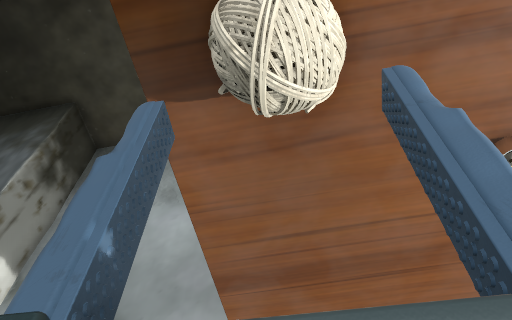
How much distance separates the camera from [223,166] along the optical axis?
0.311 metres

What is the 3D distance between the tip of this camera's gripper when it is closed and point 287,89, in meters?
0.047

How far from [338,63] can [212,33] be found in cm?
6.5

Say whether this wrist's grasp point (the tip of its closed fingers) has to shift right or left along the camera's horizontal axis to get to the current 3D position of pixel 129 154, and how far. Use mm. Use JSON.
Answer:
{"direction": "left", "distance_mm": 45}

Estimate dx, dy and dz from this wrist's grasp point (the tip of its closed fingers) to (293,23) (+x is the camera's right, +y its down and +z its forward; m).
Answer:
(0.010, -0.041, 0.032)

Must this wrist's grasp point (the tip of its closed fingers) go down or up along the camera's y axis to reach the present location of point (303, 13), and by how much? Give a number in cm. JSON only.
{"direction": "up", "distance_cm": 4.6}

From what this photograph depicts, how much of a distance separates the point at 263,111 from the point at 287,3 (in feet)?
0.180

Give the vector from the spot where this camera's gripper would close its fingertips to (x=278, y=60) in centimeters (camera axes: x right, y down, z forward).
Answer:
(0.4, -2.5, 3.7)

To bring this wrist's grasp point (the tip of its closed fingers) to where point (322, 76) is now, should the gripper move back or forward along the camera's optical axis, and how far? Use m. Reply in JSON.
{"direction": "forward", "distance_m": 0.048}

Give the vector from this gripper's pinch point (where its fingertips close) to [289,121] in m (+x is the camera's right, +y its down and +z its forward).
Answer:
(0.016, -0.004, 0.124)

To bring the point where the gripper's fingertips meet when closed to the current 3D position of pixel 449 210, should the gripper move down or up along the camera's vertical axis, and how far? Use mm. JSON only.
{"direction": "down", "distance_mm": 33}

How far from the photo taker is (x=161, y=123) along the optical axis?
156mm

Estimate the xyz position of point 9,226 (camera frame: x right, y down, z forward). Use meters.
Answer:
(-0.446, 0.120, 0.790)

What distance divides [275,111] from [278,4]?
5.7 cm

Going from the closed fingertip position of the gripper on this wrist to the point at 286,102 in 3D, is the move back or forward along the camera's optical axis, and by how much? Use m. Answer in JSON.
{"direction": "forward", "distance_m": 0.053}

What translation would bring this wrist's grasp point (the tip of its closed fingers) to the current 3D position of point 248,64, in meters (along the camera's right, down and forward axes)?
(-0.010, -0.024, 0.039)

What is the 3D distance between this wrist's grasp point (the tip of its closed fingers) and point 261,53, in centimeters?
4.4

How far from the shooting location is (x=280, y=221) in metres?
0.338

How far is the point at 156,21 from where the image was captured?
0.839 ft

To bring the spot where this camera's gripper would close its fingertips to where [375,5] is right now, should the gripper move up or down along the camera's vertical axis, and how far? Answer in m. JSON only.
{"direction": "up", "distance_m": 0.067}
